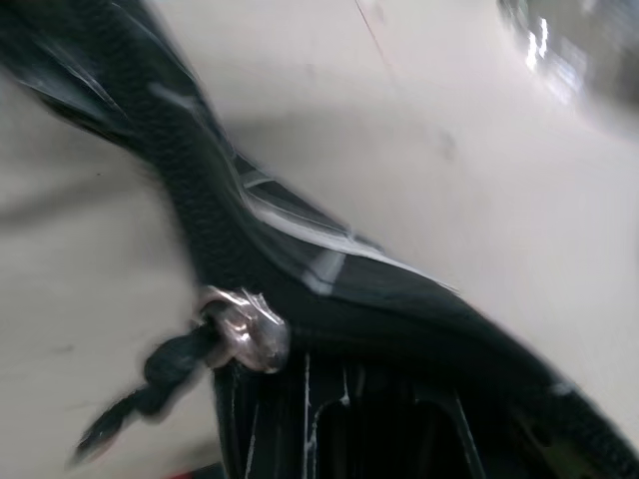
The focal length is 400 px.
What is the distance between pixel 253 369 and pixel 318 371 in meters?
0.011

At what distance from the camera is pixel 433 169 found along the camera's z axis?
0.745 feet

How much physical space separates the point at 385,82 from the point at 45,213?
0.197m

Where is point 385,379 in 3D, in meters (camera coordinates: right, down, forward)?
(0.012, 0.024, 0.068)

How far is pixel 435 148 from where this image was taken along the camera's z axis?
235mm

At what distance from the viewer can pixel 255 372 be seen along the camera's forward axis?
0.066 m

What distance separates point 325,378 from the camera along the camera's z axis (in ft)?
0.215

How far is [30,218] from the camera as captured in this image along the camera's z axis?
0.489 ft

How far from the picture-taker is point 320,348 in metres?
0.068

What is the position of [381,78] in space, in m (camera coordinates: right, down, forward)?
(0.042, -0.101, 0.245)

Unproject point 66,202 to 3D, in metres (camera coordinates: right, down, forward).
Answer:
(-0.098, -0.015, 0.155)

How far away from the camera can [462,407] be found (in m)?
0.065

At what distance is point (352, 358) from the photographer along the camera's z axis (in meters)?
0.068

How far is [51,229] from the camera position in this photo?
0.150 m

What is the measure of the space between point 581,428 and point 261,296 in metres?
0.060
